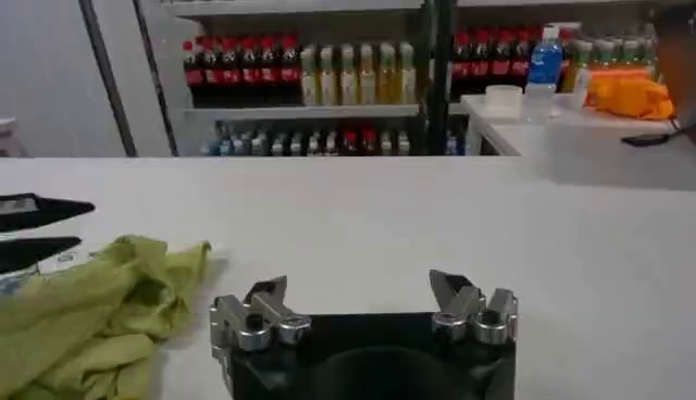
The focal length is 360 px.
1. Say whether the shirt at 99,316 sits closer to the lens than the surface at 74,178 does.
Yes.
